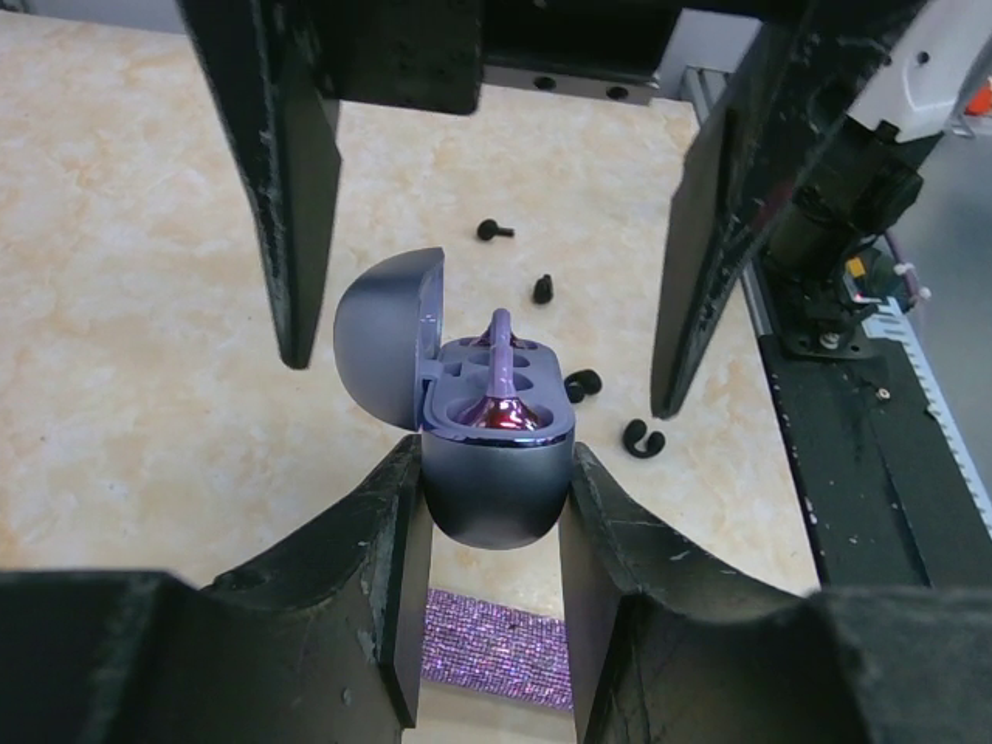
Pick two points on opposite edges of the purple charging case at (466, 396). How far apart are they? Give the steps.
Actual size ≈ 5.6 cm
Endpoints: (378, 264), (552, 523)
Apparent size = √((552 - 378)² + (523 - 264)²) = 312 px
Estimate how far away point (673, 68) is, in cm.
74.7
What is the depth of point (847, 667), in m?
0.031
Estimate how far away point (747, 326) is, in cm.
51.2
